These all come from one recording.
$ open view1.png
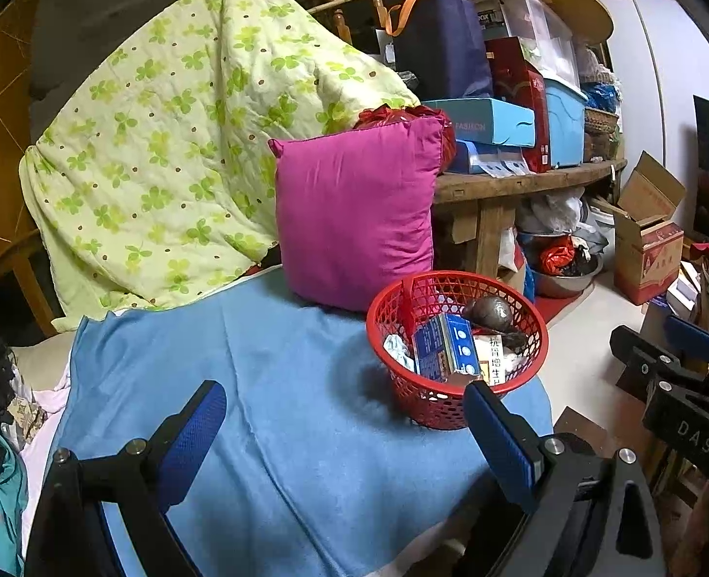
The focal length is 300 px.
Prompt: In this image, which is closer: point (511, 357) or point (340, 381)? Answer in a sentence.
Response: From the camera's viewpoint, the closer of point (511, 357) and point (340, 381) is point (511, 357).

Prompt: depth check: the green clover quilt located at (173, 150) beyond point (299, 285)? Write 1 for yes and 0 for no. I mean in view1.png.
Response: 1

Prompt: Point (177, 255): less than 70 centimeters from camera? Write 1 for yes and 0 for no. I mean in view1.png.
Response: 0

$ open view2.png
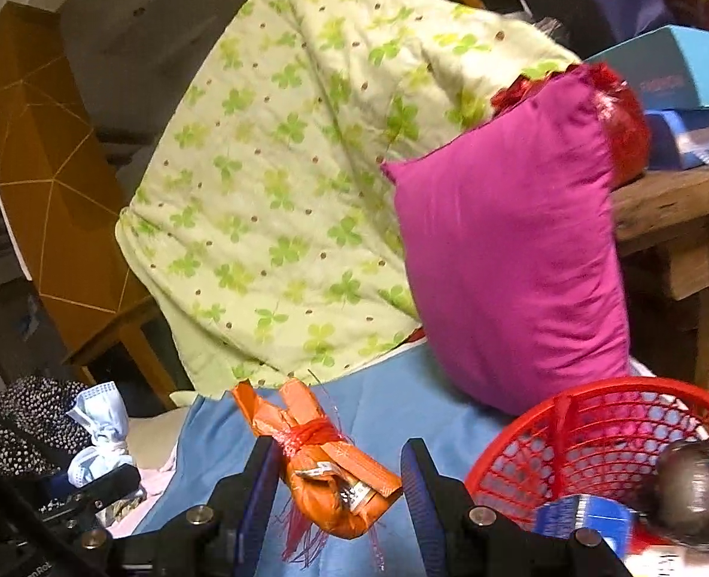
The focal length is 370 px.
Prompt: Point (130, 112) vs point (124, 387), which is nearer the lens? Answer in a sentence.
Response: Of point (130, 112) and point (124, 387), the one in front from the camera's view is point (124, 387).

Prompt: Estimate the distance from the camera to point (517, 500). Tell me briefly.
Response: In camera coordinates, point (517, 500) has a depth of 23.7 centimeters.

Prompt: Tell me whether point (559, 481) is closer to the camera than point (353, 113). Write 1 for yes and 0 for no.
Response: 1

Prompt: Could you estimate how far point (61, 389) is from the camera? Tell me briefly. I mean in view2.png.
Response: The distance from the camera to point (61, 389) is 91.2 centimeters.

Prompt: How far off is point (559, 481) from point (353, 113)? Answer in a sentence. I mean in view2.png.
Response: Measured point to point, point (353, 113) and point (559, 481) are 80.6 centimeters apart.

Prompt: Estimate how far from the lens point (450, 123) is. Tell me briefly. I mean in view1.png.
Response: The picture puts point (450, 123) at a depth of 53.1 centimeters.

